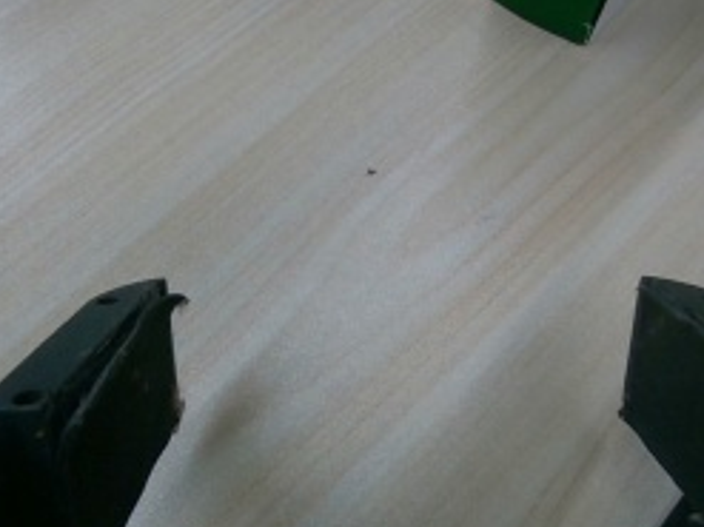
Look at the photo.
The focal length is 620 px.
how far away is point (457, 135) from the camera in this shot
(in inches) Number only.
6.2
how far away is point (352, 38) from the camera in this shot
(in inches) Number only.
6.8
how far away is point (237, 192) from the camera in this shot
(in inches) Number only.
6.0
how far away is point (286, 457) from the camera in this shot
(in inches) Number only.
5.0
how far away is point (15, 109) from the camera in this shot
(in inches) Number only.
6.6
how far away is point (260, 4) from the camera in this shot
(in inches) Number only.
7.1
